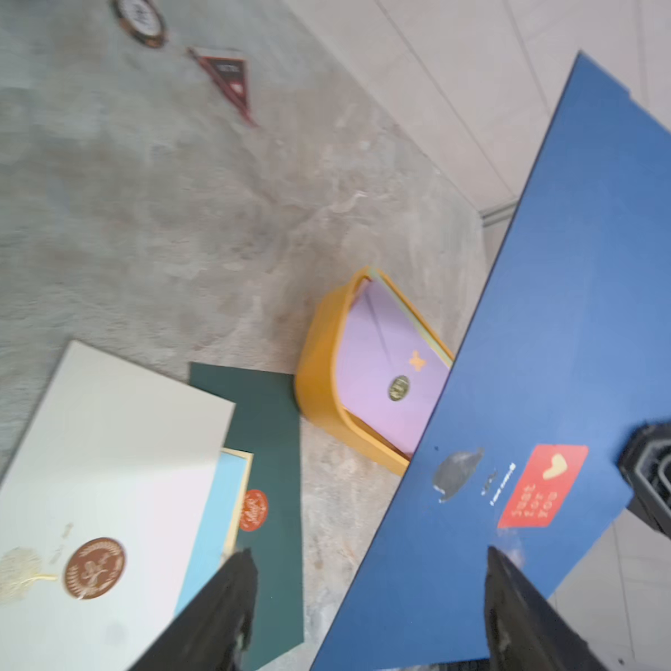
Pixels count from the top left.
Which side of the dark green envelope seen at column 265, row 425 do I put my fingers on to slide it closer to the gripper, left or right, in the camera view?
left
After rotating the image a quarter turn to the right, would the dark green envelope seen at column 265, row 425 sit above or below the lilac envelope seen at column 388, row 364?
above
